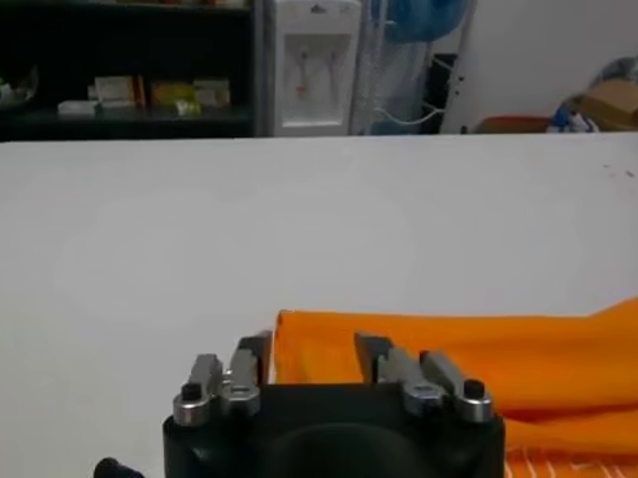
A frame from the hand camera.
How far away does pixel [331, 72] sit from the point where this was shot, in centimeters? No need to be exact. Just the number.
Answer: 157
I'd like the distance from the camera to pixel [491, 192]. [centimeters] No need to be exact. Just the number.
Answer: 53
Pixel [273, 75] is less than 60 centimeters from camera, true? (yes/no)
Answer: no
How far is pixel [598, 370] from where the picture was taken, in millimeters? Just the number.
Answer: 300
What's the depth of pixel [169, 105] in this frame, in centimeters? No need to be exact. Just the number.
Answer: 170
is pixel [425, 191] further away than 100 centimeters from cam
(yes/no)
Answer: no
